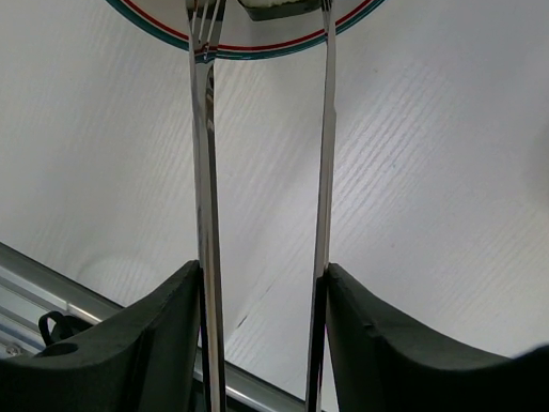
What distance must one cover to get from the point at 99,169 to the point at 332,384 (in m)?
0.24

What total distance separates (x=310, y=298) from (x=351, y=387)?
0.20 metres

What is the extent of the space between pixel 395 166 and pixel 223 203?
111mm

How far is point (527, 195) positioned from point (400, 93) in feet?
0.33

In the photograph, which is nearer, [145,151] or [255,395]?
[145,151]

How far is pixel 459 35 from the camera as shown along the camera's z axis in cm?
22.1

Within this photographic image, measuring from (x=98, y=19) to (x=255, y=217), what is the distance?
14.9 centimetres

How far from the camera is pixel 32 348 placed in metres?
0.35

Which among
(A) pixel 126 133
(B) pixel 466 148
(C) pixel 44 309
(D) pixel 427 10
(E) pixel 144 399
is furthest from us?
(C) pixel 44 309

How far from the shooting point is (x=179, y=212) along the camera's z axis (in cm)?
28.1

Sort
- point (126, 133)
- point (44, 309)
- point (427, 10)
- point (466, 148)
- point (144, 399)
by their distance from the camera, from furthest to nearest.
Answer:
point (44, 309), point (126, 133), point (466, 148), point (427, 10), point (144, 399)

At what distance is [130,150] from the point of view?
0.27 metres

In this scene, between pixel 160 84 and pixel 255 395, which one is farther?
pixel 255 395

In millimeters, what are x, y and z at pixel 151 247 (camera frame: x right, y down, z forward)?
(-88, 30, 295)

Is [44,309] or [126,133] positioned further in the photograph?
[44,309]

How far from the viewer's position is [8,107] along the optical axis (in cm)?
26.7

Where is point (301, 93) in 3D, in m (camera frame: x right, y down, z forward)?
(0.016, -0.065, 0.242)

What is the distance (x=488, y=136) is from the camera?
0.24 m

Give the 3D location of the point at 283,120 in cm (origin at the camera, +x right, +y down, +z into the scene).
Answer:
(0.5, -5.1, 24.9)

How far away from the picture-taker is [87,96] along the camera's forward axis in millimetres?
258

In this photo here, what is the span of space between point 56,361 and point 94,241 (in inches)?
10.14

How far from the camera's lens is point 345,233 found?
0.27m

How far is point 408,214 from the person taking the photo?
0.862 feet
